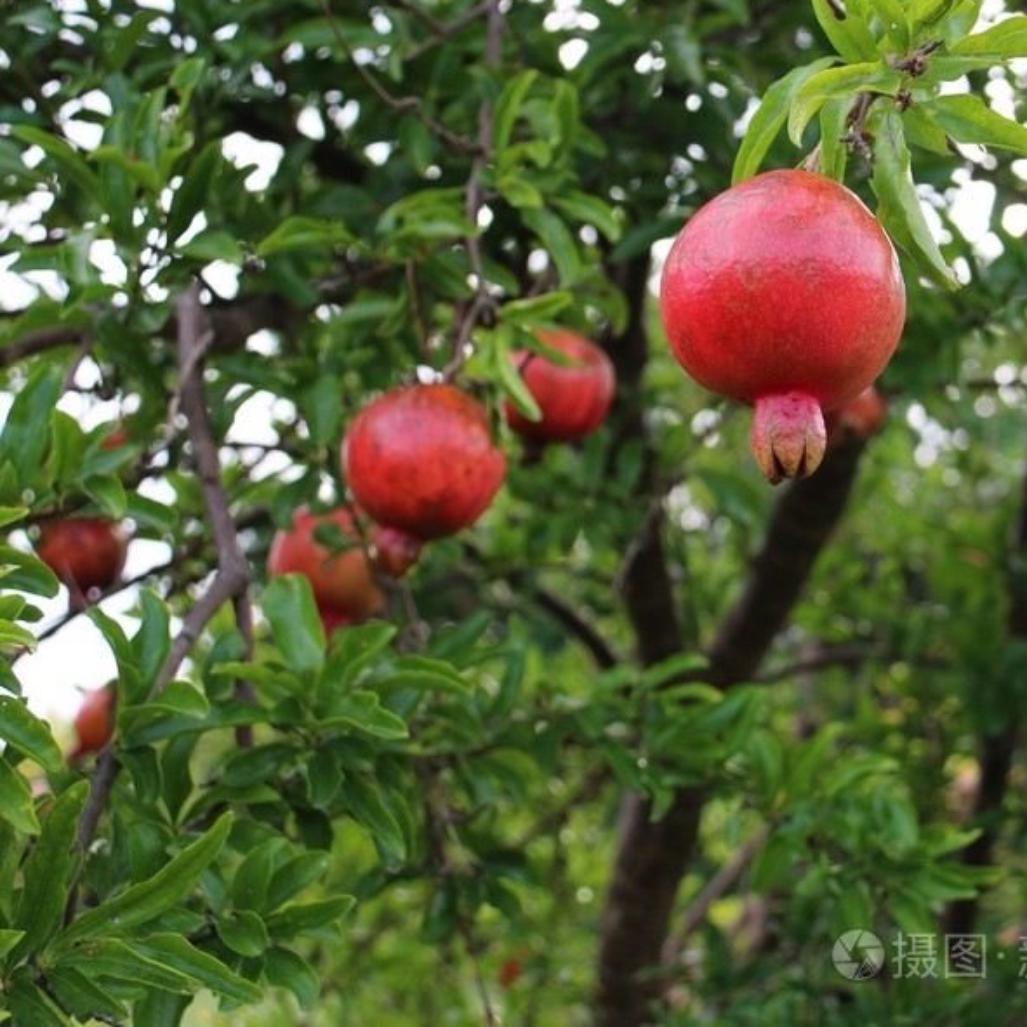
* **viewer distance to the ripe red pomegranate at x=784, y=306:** 70.8 cm.
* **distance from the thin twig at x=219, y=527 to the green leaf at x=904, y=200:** 39.9 cm.
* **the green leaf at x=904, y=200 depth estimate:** 71.7 cm.
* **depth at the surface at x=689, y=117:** 127.1 cm.
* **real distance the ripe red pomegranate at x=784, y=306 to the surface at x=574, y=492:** 75.7 cm.
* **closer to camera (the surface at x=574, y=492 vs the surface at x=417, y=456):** The surface at x=417, y=456.
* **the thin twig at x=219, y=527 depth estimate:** 97.6 cm.
